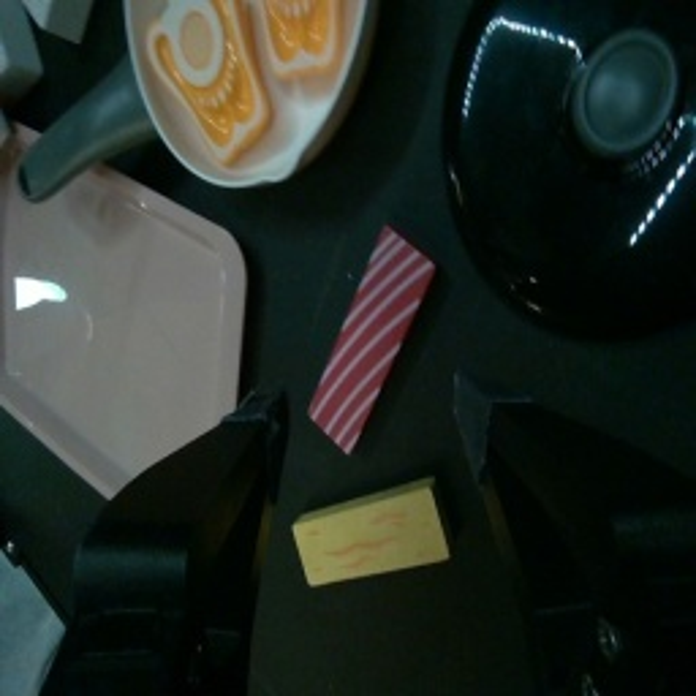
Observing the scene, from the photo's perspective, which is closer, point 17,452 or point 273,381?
point 273,381

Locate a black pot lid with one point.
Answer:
(585,137)

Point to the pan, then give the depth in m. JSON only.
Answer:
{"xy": [246, 69], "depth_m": 0.170}

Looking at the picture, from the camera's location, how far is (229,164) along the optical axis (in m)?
0.183

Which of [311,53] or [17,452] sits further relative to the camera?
[17,452]

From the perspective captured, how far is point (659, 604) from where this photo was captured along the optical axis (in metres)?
0.068

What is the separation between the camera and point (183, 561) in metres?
0.070

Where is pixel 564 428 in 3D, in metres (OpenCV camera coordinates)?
(0.050, 0.014, 0.098)

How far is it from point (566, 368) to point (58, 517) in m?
0.338

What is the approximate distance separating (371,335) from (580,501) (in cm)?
10.6

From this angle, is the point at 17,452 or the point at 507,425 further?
the point at 17,452

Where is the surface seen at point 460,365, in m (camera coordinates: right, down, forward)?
(0.044, 0.006, 0.169)

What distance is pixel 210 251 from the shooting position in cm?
21.6

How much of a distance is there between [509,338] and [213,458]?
0.114m

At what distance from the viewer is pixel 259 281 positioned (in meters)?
0.207

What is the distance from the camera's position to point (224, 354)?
211 millimetres

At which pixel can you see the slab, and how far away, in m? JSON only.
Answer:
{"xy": [110, 327], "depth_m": 0.257}

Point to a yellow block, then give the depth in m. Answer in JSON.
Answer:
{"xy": [373, 534], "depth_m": 0.185}

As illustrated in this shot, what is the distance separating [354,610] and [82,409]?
203 mm

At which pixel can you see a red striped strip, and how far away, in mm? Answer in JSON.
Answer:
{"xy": [373, 333], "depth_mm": 174}

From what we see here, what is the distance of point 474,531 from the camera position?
0.175m

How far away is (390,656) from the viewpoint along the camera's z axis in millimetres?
198
